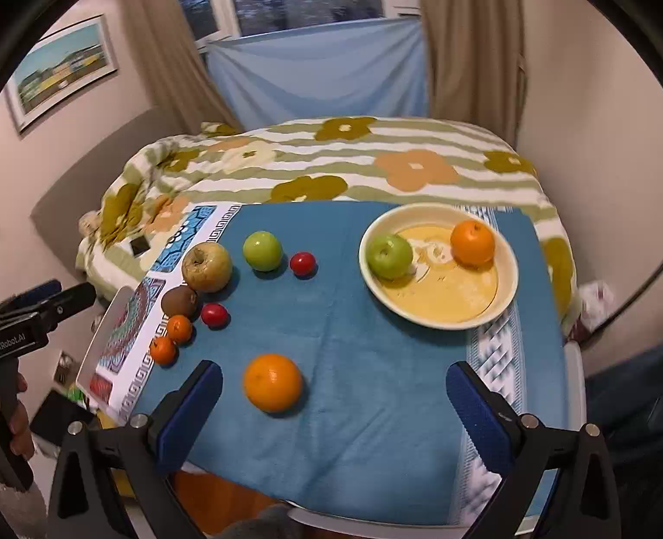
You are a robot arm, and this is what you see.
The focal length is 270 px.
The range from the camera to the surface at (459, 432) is 7.7 in.
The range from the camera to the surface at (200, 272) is 12.3 in.
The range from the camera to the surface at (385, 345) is 10.6 in.
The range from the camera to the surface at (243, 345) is 11.6 in.
